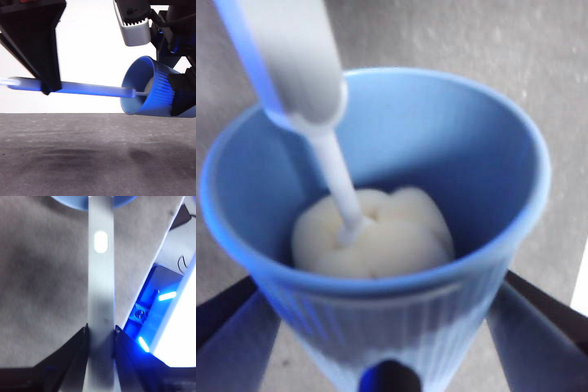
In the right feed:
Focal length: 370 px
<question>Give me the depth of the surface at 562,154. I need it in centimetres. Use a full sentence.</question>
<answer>The z-distance from the camera to the surface at 562,154 is 50.2 centimetres.</answer>
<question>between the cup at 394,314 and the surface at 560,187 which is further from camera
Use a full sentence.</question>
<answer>Given the cup at 394,314 and the surface at 560,187, the farther one from the lens is the surface at 560,187.</answer>
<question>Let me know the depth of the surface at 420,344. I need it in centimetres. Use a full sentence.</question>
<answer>Measured from the camera, the surface at 420,344 is 7.4 centimetres away.</answer>
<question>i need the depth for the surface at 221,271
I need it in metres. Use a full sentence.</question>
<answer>Along the camera's viewing axis, the surface at 221,271 is 0.193 metres out.</answer>
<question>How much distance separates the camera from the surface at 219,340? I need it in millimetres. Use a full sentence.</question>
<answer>The z-distance from the camera to the surface at 219,340 is 81 millimetres.</answer>
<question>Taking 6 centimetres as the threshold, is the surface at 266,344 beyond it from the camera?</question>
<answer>Yep.</answer>
